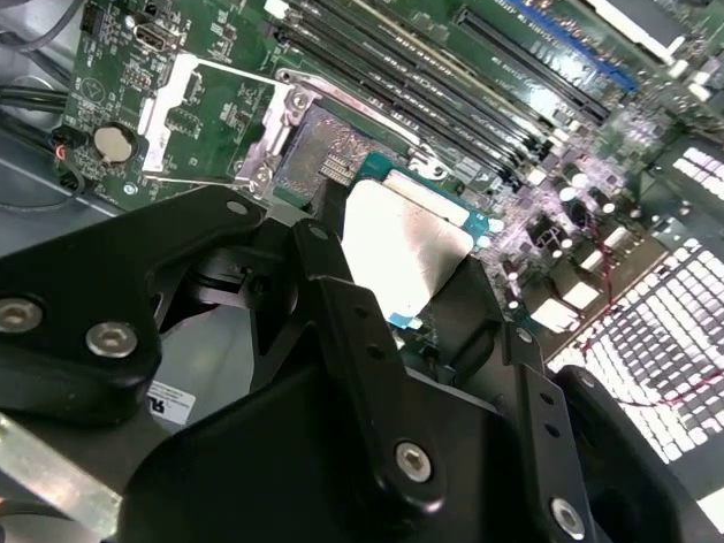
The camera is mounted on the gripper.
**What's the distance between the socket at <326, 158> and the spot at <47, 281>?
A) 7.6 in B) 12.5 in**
A) 7.6 in

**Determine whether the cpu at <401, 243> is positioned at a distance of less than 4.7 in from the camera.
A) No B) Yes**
A) No

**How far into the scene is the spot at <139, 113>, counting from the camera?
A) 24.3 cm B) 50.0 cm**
A) 24.3 cm

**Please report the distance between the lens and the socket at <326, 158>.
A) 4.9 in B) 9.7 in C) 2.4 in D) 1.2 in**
B) 9.7 in

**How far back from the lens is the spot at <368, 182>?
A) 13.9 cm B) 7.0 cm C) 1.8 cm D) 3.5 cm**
A) 13.9 cm

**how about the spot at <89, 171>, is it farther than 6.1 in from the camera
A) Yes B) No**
A) Yes

